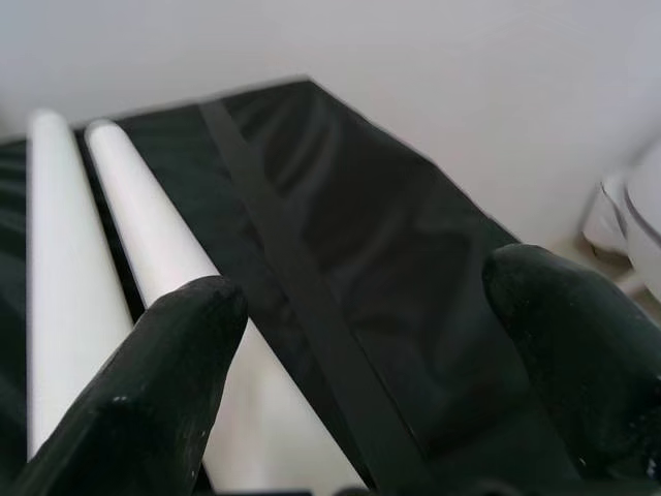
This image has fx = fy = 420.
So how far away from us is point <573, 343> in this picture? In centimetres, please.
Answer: 6.9 cm.
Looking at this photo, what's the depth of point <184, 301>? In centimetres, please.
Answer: 8.1 cm.
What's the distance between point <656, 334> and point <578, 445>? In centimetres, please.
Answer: 2.3 cm.
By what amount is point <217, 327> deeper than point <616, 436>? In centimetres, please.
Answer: 2.1 cm.
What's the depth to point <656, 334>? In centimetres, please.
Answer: 6.2 cm.
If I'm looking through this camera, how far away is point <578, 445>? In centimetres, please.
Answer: 6.9 cm.
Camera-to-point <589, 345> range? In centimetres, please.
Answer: 6.6 cm.
